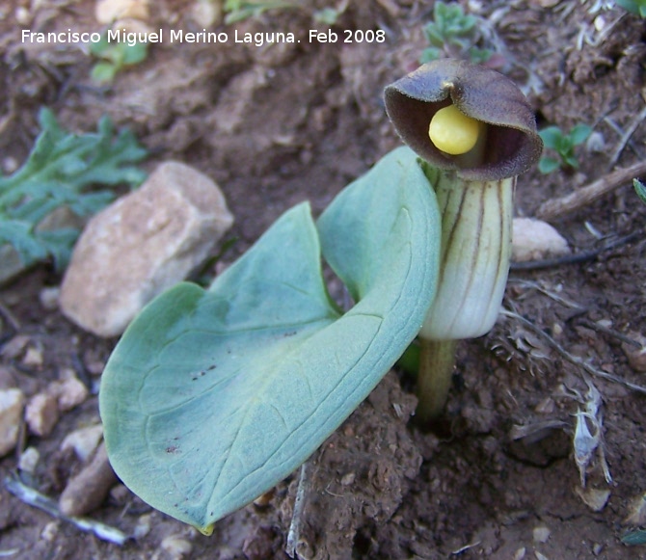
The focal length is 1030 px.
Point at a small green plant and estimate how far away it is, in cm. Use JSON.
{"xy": [116, 57], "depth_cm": 21.3}
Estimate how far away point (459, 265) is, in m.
0.131
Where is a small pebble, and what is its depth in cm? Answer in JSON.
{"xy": [88, 486], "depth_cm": 15.3}
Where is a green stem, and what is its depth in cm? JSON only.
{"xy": [434, 377], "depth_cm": 14.6}
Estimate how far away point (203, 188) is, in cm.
18.8
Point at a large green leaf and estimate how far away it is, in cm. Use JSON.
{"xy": [271, 347], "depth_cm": 14.0}
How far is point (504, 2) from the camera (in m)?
0.186
